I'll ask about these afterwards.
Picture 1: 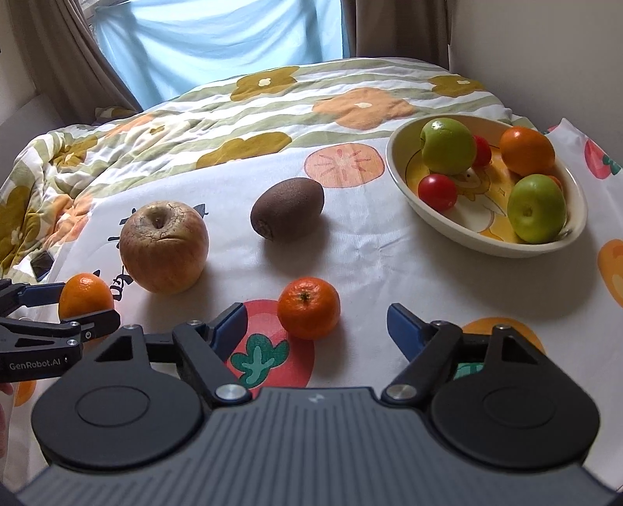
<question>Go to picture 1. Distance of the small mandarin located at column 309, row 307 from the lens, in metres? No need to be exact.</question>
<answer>approx. 0.17 meters</answer>
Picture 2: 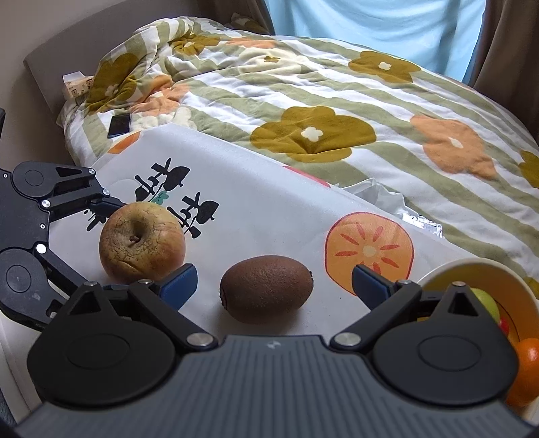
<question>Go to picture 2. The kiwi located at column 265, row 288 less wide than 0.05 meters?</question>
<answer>no</answer>
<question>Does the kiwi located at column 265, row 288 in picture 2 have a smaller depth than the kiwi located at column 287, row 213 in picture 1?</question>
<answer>yes</answer>
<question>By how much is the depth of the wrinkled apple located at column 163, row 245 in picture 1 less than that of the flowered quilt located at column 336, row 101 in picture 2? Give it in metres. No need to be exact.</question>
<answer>0.51 meters</answer>
